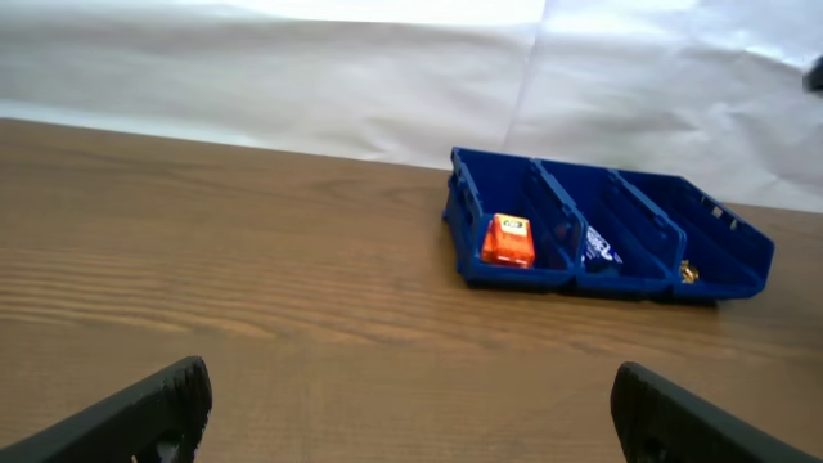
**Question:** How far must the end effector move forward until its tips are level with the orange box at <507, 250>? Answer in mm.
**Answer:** That'd be 273 mm.

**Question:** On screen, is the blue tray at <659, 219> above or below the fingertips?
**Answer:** In the image, the blue tray at <659, 219> is above the fingertips.

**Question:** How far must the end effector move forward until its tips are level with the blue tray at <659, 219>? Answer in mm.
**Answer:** That'd be 306 mm.

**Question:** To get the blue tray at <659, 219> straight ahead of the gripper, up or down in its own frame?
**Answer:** For pointing at the blue tray at <659, 219>, the required vertical shift in gripper coordinates is down.

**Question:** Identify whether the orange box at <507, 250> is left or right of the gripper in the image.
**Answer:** The orange box at <507, 250>? right.

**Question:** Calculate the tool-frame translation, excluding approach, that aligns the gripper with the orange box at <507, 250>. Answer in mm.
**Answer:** The in-plane displacement from the gripper axis to the orange box at <507, 250> amounts to 79 mm right and 113 mm down.

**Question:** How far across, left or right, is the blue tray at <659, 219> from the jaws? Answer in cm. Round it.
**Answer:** Roughly 23 cm right for the blue tray at <659, 219>.

